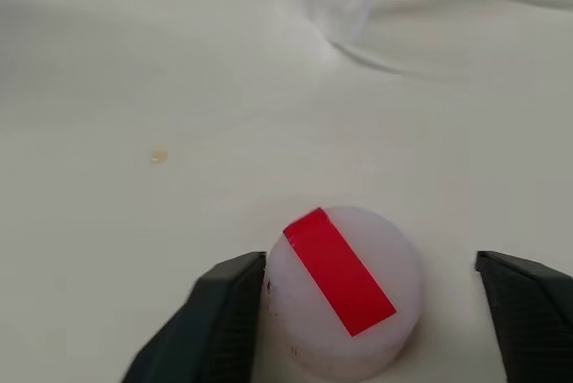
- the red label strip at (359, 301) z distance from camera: 0.085 m
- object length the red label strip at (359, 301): 0.029 m
